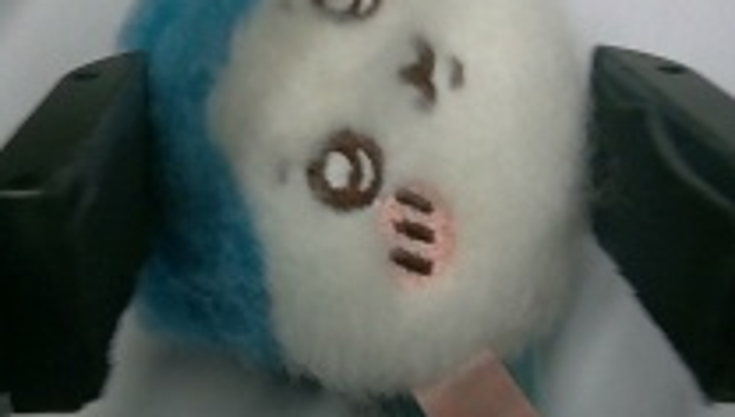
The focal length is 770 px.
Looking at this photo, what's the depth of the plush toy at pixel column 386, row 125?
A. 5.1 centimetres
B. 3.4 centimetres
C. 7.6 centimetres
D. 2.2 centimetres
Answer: C
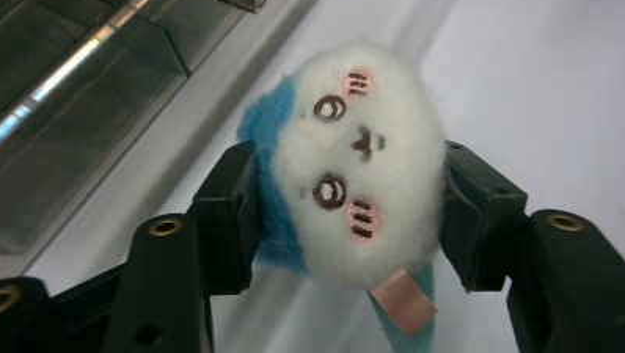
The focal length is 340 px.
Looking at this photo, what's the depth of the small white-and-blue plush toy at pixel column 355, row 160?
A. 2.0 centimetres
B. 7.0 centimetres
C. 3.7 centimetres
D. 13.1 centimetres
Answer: B
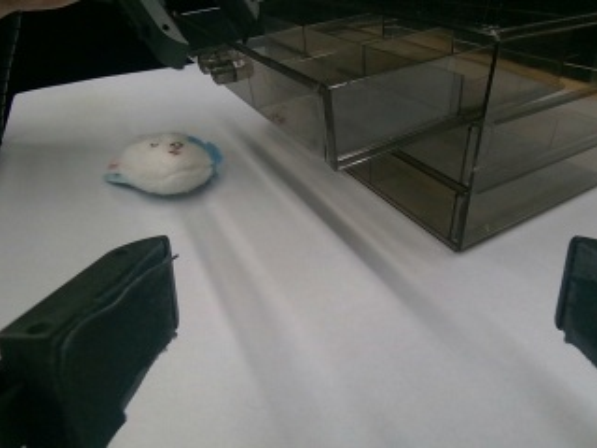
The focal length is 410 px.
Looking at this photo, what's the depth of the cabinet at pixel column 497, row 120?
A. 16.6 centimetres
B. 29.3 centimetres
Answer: A
